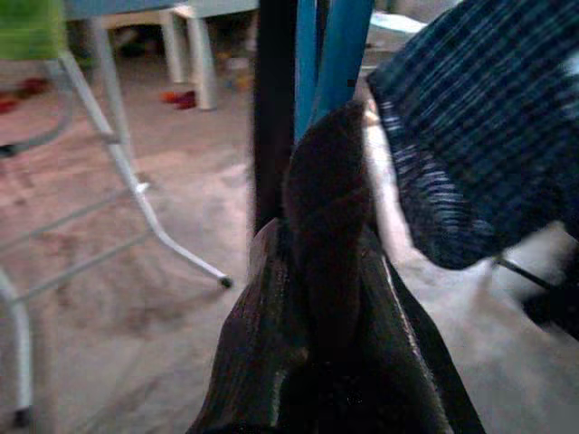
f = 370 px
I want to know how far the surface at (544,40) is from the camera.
About 25.3 cm.
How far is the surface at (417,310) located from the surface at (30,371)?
~101.6 cm
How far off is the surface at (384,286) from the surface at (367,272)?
About 0.4 cm apart.
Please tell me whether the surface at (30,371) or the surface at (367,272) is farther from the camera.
The surface at (30,371) is farther.
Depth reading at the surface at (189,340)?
84.8 cm or so.
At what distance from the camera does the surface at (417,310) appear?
I'd estimate 6.3 cm.
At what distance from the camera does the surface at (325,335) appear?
Maybe 6.1 cm.
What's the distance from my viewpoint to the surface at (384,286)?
6.4 cm.
